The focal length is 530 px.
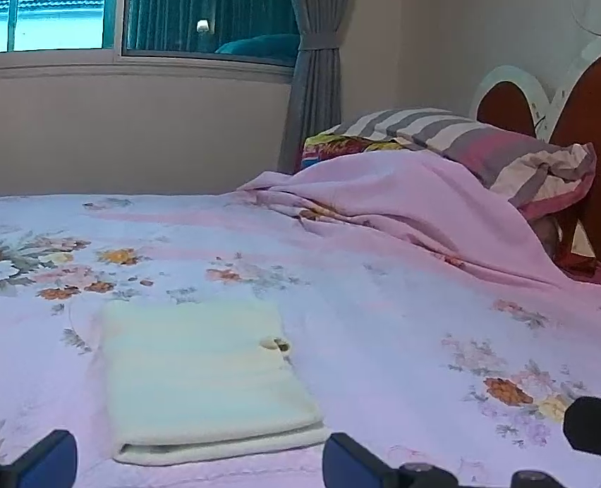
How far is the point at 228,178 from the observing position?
2.166 metres

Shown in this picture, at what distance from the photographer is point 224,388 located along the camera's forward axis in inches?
17.67

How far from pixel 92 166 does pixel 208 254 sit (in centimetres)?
130.2

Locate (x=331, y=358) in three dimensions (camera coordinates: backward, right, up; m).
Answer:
(-0.575, 0.036, -0.126)

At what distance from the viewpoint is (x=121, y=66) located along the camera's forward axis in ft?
6.347

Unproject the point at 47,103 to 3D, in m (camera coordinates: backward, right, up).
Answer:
(-1.850, -0.967, 0.588)

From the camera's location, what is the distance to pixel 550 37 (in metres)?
1.342

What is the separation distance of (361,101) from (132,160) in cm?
101.2

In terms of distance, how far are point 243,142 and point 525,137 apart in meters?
1.264

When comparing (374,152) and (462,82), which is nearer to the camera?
(374,152)

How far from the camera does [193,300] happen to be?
690mm

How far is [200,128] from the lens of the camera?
6.831 feet

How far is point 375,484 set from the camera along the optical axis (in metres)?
0.104

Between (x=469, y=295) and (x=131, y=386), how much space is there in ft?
2.026

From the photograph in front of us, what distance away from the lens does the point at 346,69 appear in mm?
2206

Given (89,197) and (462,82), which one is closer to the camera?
(89,197)

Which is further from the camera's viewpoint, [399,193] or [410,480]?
[399,193]
